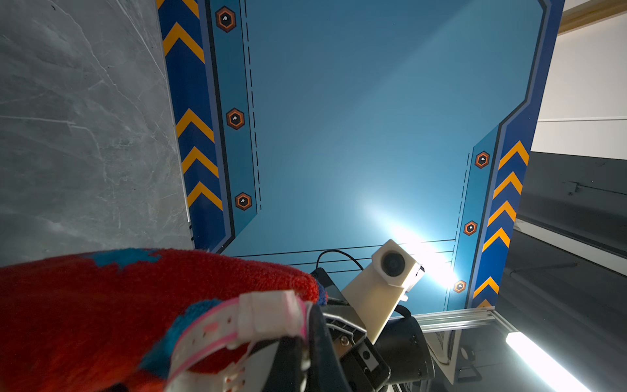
Judging from the image, how far is point (401, 203) from point (473, 270) in cm? Leave out the unit.
Answer:
34.9
Checking: how far is point (473, 270) from my camera right now in cm? Leave out the unit.
Answer:
71.0
Guess how far point (401, 203) is from the lens. Use cm. Leave out the unit.
Answer:
63.1
Compared with point (535, 55), is point (70, 200) farther from the camera? Write 1 for yes and 0 for no.
Answer:
0
Measure point (505, 34) to point (182, 156), straight line. Use cm. Leave out the unit.
Answer:
84.9
Depth reading at point (505, 34) in cm? Leave out the unit.
Answer:
54.3
How much distance separates the camera from point (182, 156) in cm? Leave out the unit.
Answer:
54.6
Point (522, 57) is how far from the camera in cm? Leave out the unit.
Answer:
56.0
